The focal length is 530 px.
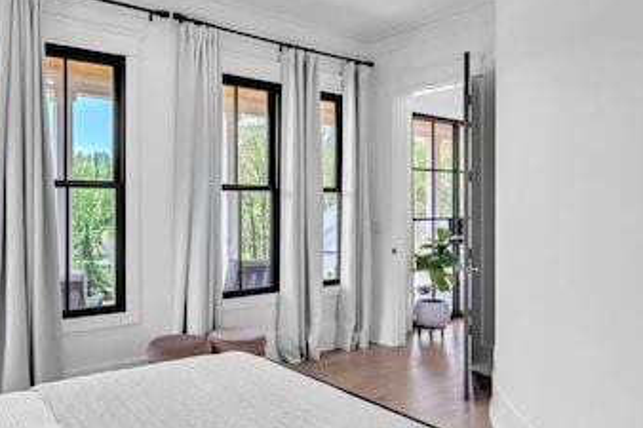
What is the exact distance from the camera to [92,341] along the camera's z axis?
11.0ft

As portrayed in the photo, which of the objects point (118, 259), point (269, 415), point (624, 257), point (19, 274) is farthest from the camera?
point (118, 259)

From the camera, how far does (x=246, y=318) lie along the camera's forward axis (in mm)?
4259

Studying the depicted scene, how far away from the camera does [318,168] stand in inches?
178

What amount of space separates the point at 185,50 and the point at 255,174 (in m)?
1.20

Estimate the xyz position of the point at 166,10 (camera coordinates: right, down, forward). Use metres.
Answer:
(-1.11, -1.45, 3.64)

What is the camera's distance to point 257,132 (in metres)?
4.45

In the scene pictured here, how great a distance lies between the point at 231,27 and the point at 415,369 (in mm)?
3045

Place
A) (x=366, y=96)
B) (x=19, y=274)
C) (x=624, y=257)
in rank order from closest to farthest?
1. (x=624, y=257)
2. (x=19, y=274)
3. (x=366, y=96)

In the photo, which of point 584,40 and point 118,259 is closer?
point 584,40

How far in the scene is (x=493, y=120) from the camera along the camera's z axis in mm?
4142

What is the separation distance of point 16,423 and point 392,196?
3941 millimetres

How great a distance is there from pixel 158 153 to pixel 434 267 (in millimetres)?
2481

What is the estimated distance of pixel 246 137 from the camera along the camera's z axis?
4.38 meters

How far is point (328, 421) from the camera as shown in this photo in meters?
1.53

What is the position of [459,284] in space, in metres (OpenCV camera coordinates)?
(1.56, 0.81, 6.53)

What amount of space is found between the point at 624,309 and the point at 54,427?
209 cm

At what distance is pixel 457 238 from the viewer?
4890 mm

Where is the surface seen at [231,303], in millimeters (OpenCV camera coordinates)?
(-728, 698, 4154)

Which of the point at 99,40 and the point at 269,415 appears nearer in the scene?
the point at 269,415

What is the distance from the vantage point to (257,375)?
6.17 ft

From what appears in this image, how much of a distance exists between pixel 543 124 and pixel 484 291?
1900mm
